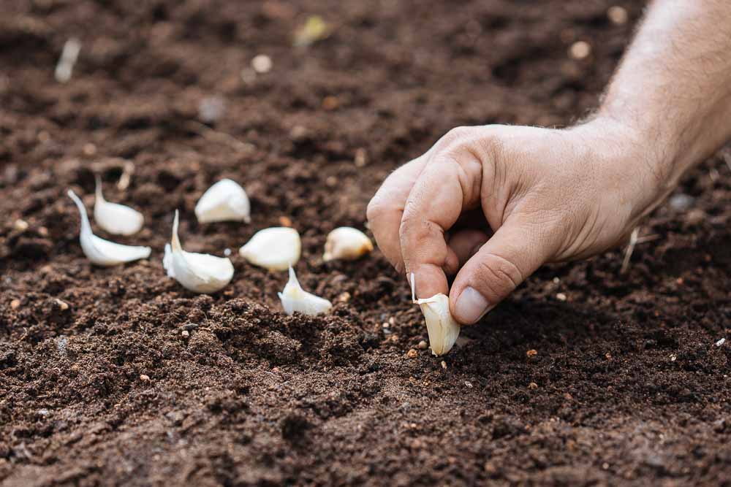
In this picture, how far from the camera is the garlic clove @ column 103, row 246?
About 47.7 cm.
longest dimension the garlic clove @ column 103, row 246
About 4.2 cm.
